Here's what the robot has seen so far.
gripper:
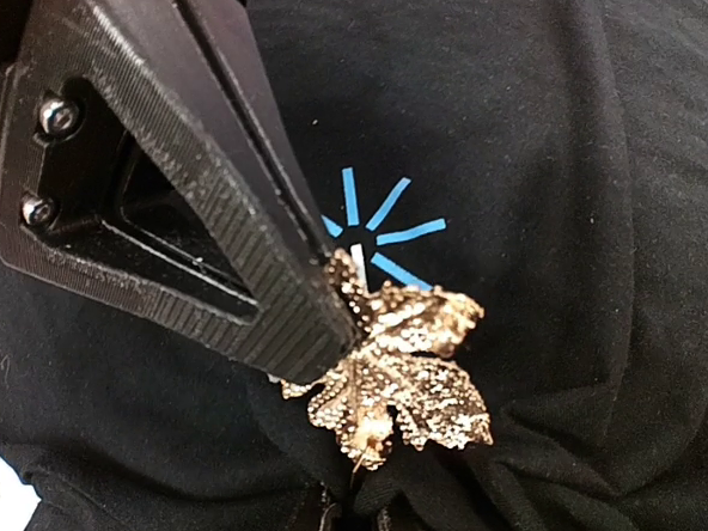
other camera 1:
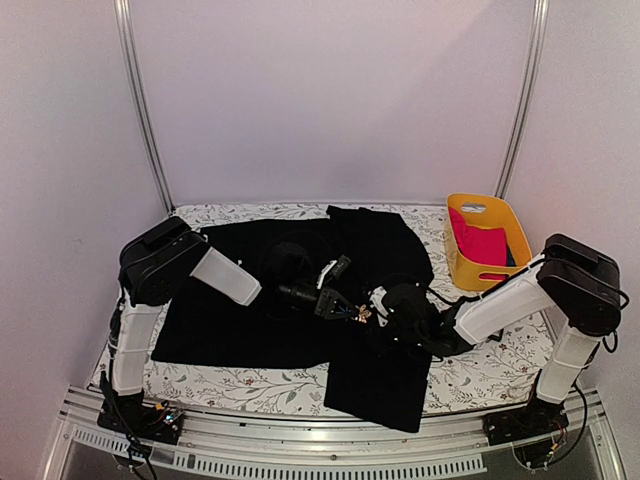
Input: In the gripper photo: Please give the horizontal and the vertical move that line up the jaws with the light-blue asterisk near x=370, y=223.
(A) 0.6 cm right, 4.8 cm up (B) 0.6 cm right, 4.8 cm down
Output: A
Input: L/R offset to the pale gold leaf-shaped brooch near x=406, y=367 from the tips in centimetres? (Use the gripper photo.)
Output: 0.9 cm right
